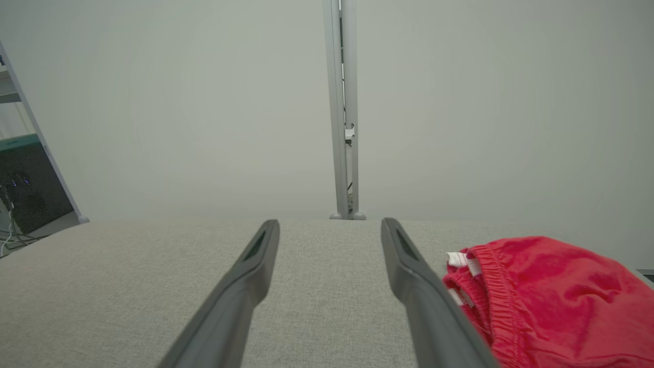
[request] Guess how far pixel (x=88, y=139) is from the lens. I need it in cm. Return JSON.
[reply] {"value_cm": 77.9}
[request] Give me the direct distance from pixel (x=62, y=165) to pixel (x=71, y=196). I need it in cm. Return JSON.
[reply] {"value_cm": 11.5}
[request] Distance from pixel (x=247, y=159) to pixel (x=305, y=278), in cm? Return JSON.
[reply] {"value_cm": 53.2}
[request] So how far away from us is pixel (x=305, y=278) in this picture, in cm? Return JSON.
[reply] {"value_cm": 31.5}
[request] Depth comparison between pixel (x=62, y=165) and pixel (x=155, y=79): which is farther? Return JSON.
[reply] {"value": "pixel (x=62, y=165)"}
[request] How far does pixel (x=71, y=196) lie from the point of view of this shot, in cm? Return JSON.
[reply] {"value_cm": 87.5}
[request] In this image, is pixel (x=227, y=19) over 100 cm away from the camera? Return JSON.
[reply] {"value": false}
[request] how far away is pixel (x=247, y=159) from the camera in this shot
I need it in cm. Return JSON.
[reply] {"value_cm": 74.8}
